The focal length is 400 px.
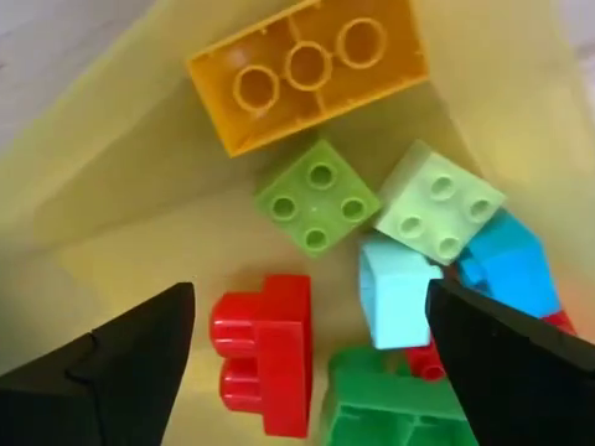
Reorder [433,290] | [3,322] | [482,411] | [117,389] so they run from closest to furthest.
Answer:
[117,389] → [482,411] → [433,290] → [3,322]

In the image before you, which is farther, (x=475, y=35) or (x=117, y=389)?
(x=475, y=35)

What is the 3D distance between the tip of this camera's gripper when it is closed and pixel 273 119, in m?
0.054

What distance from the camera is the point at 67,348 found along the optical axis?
6.6 centimetres

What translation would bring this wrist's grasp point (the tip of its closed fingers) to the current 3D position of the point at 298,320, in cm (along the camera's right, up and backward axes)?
(-0.4, -1.4, -2.9)

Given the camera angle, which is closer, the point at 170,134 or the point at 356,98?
the point at 356,98

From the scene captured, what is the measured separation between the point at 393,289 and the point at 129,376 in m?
0.088

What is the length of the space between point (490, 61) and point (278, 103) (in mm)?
76

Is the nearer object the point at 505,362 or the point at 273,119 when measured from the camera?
the point at 505,362

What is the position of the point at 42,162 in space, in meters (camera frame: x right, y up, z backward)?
(-0.099, 0.023, -0.150)

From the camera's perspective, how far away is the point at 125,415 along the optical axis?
0.067 metres

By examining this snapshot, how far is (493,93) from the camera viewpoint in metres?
0.144

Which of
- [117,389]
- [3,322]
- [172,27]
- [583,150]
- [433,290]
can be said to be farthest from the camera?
[3,322]

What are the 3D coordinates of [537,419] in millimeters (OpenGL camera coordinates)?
(41, -34, -70)

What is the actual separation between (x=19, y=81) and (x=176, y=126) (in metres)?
0.057

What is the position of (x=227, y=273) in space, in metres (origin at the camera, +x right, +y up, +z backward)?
(-0.031, -0.022, -0.173)

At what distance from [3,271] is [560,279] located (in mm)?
245

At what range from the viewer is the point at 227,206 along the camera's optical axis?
6.28 inches

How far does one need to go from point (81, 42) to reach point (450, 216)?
0.139 metres

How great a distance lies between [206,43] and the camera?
0.134 metres

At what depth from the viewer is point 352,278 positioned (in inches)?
6.90

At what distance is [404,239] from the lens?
0.140 m

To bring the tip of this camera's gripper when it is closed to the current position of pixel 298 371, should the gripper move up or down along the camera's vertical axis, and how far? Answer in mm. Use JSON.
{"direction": "down", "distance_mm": 33}

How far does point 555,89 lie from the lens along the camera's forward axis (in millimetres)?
144

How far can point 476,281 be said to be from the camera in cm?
14.2

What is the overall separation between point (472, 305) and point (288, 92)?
75 millimetres

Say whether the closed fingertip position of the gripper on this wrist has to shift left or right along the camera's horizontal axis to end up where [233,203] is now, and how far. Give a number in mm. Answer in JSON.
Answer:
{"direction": "left", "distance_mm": 29}
